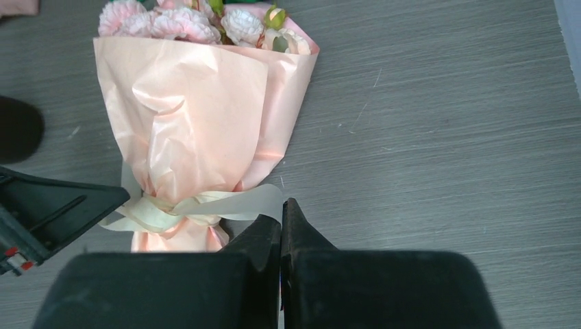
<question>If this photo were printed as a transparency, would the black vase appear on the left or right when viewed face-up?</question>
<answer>left</answer>
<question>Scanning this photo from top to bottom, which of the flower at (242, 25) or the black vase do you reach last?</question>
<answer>the black vase</answer>
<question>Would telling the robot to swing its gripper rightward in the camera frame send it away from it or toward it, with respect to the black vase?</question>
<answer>away from it</answer>
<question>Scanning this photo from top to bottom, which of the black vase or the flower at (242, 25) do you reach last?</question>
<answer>the black vase</answer>
